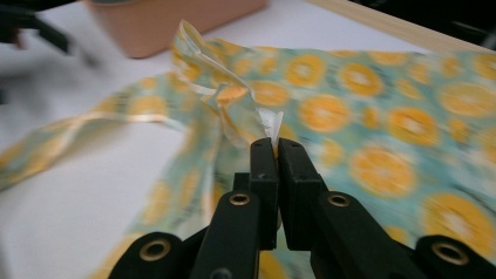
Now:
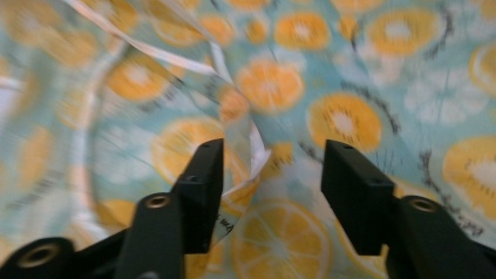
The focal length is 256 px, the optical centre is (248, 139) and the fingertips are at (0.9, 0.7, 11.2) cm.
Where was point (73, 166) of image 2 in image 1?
[205, 193]
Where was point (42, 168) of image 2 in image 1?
[189, 197]
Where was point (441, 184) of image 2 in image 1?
out of view
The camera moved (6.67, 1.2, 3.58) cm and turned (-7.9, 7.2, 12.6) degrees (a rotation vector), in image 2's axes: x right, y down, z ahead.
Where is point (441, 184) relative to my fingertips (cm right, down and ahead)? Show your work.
Match in image 1: out of view, so can't triangulate
Depth ≈ 14.3 cm
Right of the camera = (x − centre x) × depth / focal length = (441 − 248) × 14.3 / 256 = 10.8 cm
Down from the camera = (y − centre y) × depth / focal length = (184 − 139) × 14.3 / 256 = 2.5 cm
From the fingertips = (right, down, depth) − fingertips = (10.8, 2.5, 14.3) − (0.9, 0.7, 11.2) = (9.9, 1.8, 3.1) cm
Between the fingers? no
